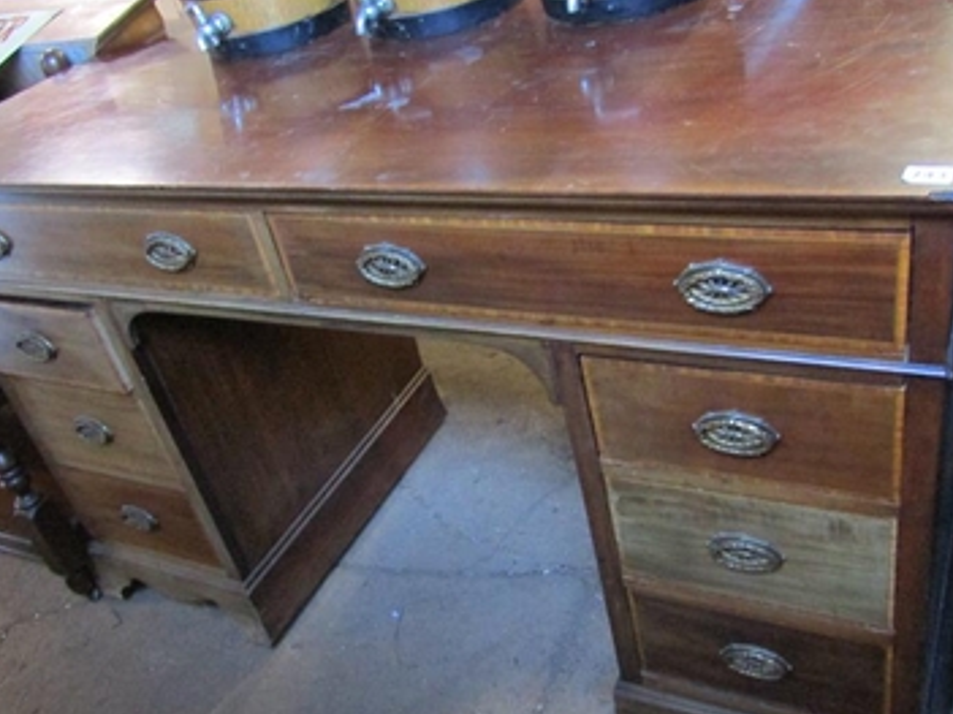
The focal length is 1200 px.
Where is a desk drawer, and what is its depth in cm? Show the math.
Pixel: (612, 278)
Opposite edges: (286, 256), (905, 294)
Apparent size = √((905 - 286)² + (294 - 256)²) = 620 px
Real size ≈ 63.8 cm
Depth = focal length × real size / apparent size = 1200 × 63.8 / 620 = 123.5 cm
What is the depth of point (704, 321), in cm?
123.1
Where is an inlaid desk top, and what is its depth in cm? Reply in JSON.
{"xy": [566, 104], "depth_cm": 132.8}
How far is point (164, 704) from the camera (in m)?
2.03
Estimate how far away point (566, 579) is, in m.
2.08
